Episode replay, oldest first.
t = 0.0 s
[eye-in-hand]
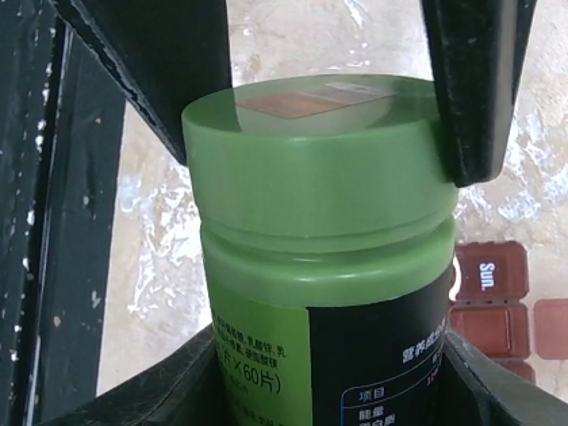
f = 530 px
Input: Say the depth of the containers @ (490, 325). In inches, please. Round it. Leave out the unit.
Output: 9
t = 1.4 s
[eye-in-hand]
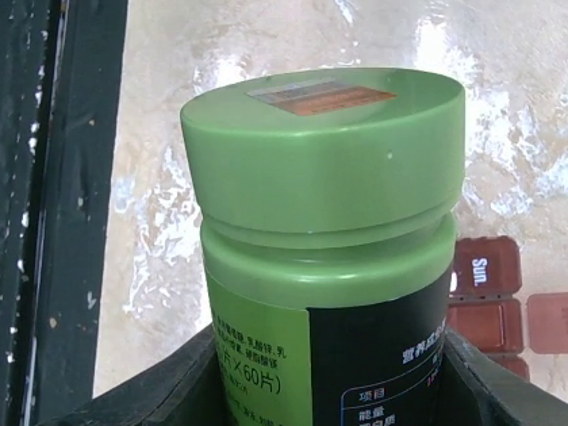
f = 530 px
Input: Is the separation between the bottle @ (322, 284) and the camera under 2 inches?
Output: no
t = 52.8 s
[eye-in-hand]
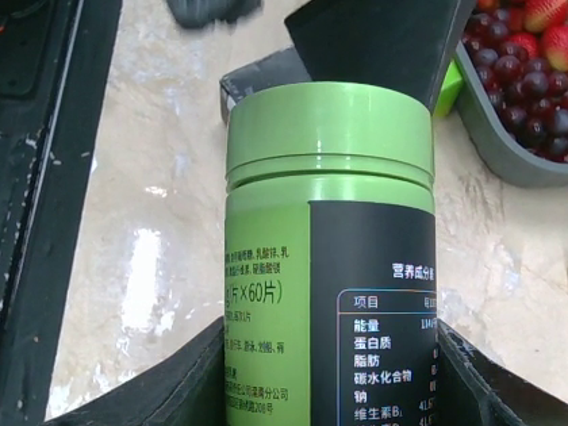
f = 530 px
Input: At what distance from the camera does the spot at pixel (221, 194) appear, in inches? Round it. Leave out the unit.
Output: 17
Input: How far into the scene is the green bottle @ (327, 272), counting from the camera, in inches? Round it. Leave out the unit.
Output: 4
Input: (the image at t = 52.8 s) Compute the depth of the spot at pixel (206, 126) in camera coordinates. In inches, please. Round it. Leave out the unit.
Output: 18
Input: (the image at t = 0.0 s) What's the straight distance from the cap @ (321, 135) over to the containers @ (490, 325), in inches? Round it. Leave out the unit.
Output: 8
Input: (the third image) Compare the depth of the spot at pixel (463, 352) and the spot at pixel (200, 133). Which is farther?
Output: spot at pixel (200, 133)
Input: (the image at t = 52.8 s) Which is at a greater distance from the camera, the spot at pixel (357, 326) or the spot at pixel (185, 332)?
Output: spot at pixel (185, 332)
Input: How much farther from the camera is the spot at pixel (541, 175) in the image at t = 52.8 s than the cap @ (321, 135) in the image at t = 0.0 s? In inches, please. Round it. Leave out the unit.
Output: 13
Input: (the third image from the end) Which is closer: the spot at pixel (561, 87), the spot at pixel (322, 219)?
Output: spot at pixel (322, 219)
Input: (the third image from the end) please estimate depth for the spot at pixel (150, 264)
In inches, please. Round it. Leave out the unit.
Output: 11
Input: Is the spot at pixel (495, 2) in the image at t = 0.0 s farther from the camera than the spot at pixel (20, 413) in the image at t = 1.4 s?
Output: no
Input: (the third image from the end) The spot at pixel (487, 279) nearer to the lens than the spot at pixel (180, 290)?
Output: yes
